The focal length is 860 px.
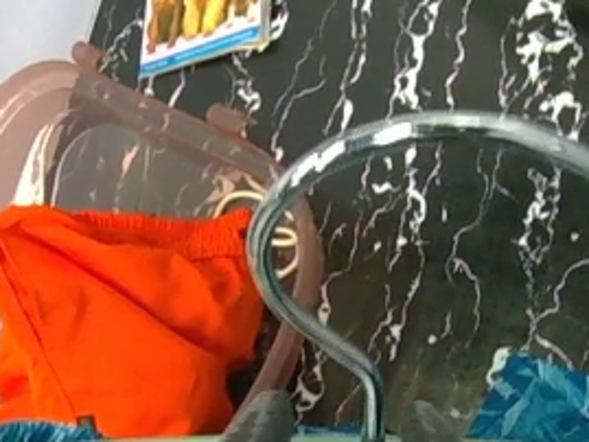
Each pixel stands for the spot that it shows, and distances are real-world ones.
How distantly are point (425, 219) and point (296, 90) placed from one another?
18.4 cm

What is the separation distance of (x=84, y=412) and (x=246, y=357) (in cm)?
12.6

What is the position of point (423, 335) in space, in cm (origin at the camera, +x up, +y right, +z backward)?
(-8.6, 9.6, -62.9)

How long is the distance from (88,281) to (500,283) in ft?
0.97

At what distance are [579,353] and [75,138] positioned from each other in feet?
1.72

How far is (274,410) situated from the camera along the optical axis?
13.7 cm

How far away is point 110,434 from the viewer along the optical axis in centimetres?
60.7

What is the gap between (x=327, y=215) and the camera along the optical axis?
708mm

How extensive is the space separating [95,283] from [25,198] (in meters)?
0.25

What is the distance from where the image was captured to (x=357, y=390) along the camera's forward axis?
645 mm

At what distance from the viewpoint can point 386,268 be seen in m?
0.66

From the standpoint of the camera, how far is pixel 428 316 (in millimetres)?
631

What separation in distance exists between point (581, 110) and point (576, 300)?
0.457 feet

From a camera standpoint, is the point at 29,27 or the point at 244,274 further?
the point at 29,27

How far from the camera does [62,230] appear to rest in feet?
2.11

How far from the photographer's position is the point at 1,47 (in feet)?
3.04

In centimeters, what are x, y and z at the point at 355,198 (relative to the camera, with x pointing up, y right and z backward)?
(1.8, 5.0, -69.7)

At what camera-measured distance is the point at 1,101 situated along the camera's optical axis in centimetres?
81.4

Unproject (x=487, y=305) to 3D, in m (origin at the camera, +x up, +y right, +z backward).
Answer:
(-0.061, 0.139, -0.608)
